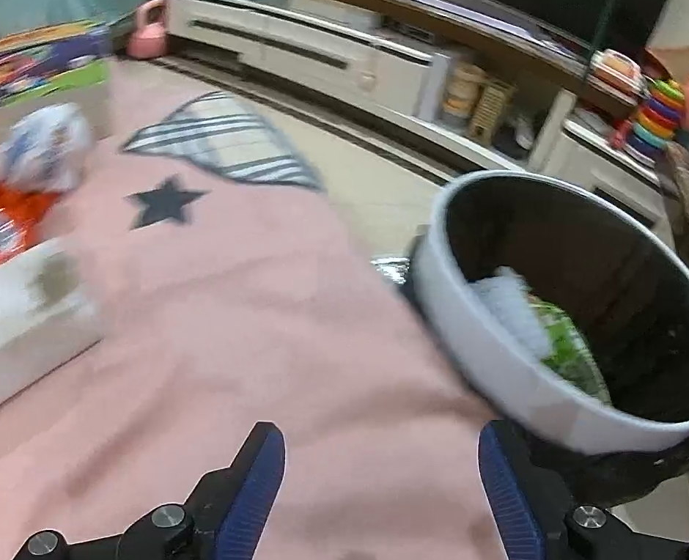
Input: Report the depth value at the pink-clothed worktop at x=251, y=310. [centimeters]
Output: Approx. 19.7 cm.
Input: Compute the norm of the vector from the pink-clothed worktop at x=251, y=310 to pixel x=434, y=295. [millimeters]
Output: Approx. 82 mm.
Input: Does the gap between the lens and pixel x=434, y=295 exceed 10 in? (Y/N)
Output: N.
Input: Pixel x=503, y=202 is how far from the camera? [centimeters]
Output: Approx. 29.1 cm.
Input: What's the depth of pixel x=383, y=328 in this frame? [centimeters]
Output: Approx. 19.7 cm.
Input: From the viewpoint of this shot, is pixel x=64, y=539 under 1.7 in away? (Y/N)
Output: N.
